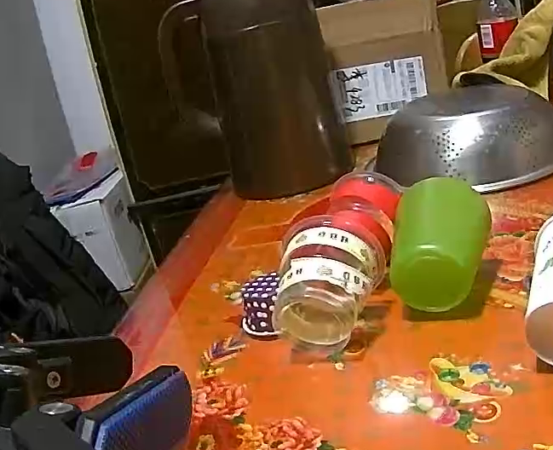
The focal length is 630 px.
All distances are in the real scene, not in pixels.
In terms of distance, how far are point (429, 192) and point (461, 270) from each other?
72 mm

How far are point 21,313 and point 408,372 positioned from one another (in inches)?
37.48

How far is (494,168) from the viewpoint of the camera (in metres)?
0.604

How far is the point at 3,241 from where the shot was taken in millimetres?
1145

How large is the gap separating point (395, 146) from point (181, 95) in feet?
0.851

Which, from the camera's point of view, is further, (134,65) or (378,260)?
(134,65)

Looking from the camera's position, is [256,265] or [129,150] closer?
[256,265]

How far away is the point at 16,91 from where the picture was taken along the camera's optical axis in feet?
5.341

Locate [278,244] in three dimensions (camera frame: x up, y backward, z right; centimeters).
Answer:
(-1.8, -61.5, 0.1)

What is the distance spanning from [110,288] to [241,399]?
0.943m

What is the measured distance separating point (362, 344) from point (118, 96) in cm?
111.8

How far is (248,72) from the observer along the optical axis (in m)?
0.706

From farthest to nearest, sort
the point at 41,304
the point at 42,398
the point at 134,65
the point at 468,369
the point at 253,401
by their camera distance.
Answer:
the point at 134,65 → the point at 41,304 → the point at 253,401 → the point at 468,369 → the point at 42,398

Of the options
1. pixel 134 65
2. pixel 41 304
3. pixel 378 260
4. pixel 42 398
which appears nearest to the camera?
pixel 42 398

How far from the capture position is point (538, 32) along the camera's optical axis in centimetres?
74.9

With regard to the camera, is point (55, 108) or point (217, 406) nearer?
point (217, 406)

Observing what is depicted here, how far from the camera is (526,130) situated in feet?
2.015

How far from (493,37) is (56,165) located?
1.381 meters

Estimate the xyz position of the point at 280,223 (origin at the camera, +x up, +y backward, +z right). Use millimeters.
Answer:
(1, -659, 4)

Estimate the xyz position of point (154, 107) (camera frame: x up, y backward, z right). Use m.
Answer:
(0.258, -1.387, -0.277)

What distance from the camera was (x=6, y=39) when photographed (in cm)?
159.5

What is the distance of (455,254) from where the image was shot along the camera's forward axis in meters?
0.399

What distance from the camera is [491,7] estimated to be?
0.805 m
